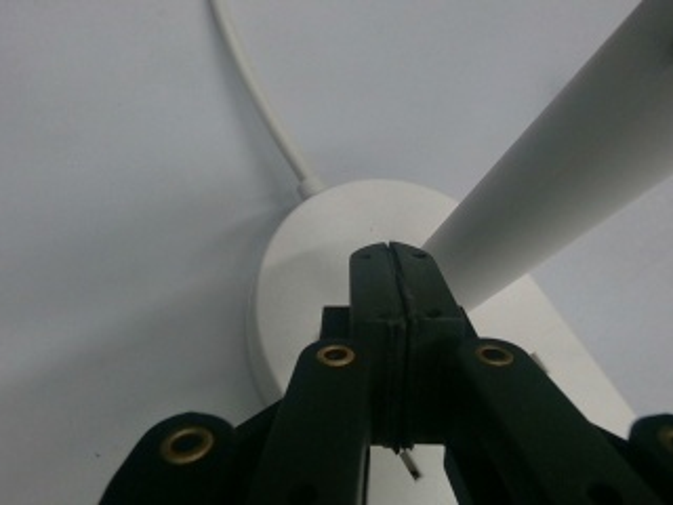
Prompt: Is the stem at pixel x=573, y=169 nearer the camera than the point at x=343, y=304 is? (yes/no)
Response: yes

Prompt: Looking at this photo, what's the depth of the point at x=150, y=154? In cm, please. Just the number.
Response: 18.3

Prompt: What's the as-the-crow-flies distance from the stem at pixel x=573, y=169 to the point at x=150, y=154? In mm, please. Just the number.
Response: 159

